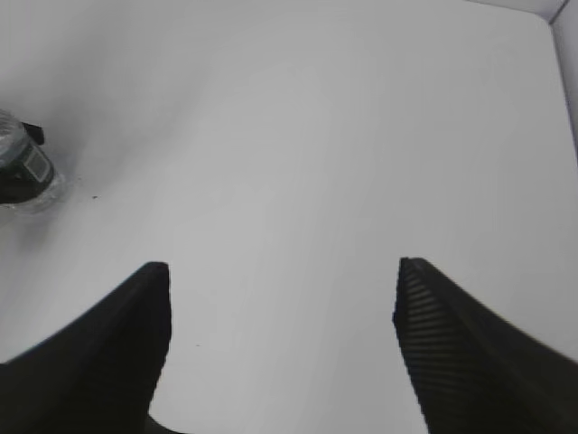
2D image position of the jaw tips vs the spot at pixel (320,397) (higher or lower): higher
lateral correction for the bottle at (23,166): left
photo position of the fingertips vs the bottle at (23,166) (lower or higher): lower
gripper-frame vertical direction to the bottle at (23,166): down
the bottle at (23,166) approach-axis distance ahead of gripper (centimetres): 26
